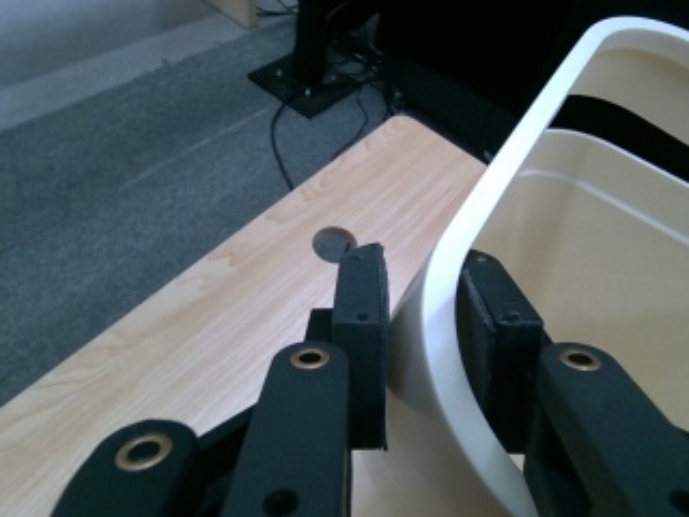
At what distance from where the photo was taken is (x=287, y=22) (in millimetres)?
1914

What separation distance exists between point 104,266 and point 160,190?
270 mm

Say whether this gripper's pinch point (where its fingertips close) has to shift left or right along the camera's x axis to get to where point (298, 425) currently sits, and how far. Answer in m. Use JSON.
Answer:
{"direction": "left", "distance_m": 0.023}

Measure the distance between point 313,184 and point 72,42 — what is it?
154.5cm

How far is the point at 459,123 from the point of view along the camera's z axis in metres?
1.49

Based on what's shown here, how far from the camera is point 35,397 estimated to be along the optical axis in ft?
1.28

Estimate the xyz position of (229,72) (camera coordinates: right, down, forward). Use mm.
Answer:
(-405, -661, 1684)

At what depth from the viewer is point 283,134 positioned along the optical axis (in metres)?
1.54

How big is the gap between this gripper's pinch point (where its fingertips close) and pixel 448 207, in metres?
0.48

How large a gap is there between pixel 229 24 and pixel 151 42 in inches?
12.07

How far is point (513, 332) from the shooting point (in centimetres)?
7.4

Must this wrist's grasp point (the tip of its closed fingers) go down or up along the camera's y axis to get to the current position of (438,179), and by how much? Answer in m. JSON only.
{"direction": "up", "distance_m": 0.109}

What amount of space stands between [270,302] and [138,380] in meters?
0.13

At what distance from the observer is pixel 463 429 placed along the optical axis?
0.07 metres

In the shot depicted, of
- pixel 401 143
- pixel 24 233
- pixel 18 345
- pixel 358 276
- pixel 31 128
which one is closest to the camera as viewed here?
pixel 358 276

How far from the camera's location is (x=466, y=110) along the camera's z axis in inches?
58.01

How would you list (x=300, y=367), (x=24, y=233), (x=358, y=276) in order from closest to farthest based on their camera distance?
(x=300, y=367) → (x=358, y=276) → (x=24, y=233)

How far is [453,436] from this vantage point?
7.1cm

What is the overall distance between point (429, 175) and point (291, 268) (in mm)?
228

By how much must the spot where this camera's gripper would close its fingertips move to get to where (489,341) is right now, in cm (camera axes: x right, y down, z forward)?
(0.7, 0.6, -3.7)

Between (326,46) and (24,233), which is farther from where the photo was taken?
(326,46)

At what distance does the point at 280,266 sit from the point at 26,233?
1.03 meters

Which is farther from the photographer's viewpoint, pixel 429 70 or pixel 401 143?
pixel 429 70

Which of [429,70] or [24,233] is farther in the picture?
[429,70]

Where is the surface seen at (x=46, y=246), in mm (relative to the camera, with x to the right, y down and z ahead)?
(-734, -29, 1199)

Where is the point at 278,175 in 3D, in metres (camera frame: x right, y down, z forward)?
(-0.196, -0.251, 1.433)

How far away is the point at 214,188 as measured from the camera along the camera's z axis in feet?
4.50
